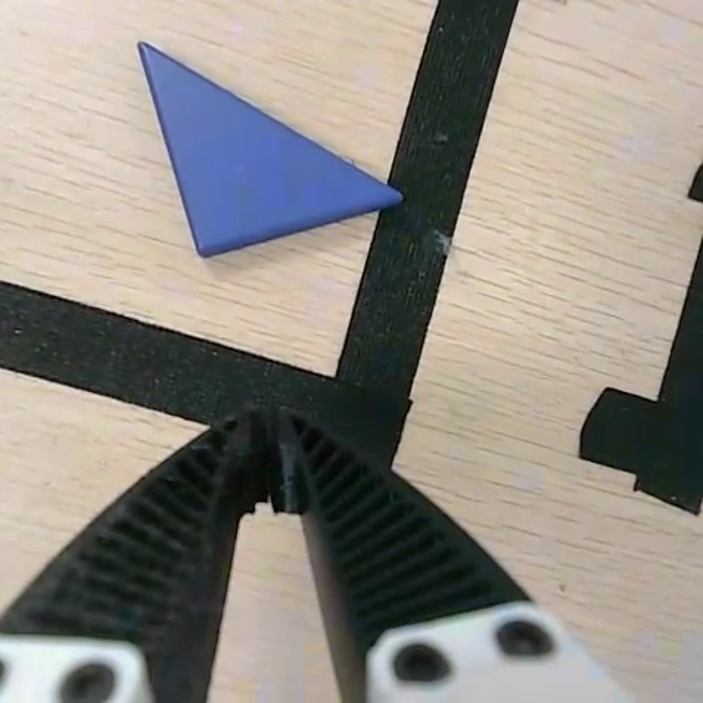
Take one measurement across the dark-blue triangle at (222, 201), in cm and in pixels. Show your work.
Actual span ≈ 3.3 cm
Edges: (195, 248), (273, 116)
Span in pixels = √((273 − 195)² + (248 − 116)²) = 153 px
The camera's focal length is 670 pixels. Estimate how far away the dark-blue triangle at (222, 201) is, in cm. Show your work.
Distance from the camera = focal length × actual span ÷ span in pixels = 670 × 3.3 ÷ 153 = 14.5 cm
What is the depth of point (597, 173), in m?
0.164
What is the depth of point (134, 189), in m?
0.152
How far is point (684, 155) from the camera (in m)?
0.166
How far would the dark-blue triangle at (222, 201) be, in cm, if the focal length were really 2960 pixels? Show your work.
Distance from the camera = focal length × actual span ÷ span in pixels = 2960 × 3.3 ÷ 153 = 63.8 cm
